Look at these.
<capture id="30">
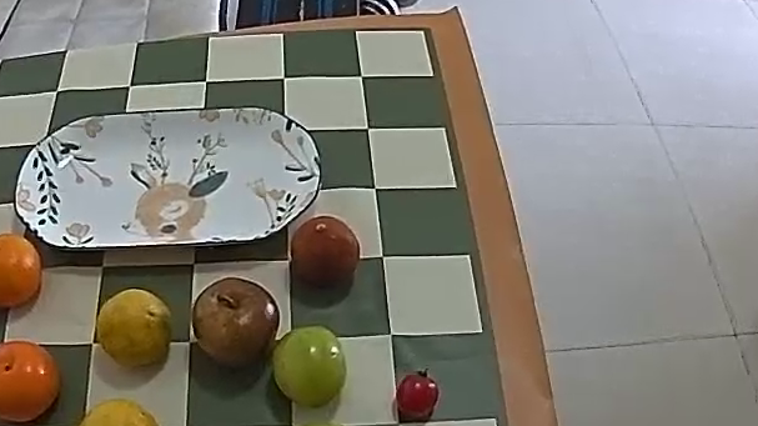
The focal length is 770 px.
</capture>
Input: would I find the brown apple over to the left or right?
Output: left
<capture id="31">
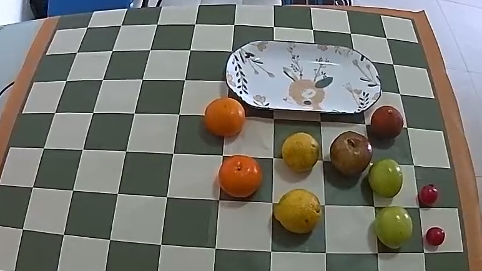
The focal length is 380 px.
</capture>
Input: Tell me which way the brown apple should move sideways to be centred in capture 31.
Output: left
